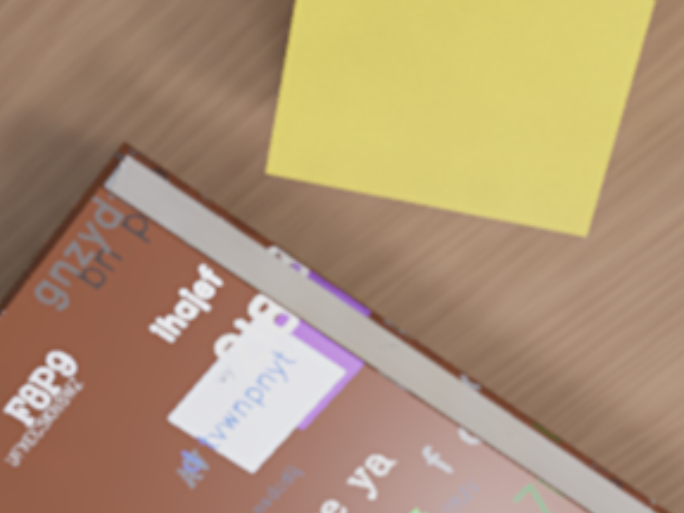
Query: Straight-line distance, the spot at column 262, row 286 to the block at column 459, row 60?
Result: That's roughly 6.1cm.
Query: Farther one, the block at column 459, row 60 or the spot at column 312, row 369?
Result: The spot at column 312, row 369, I'd say.
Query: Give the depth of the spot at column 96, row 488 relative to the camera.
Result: Roughly 28.8cm from the viewpoint.
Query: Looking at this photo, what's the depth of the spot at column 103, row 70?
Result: Estimated at 26.5cm.
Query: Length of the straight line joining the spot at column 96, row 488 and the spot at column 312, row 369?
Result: It's about 5.0cm.
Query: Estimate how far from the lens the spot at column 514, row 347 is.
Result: Estimated at 28.7cm.
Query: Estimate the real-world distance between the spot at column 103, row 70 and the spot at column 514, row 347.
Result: Best guess: 9.4cm.
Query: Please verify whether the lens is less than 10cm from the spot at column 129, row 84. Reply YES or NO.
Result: NO
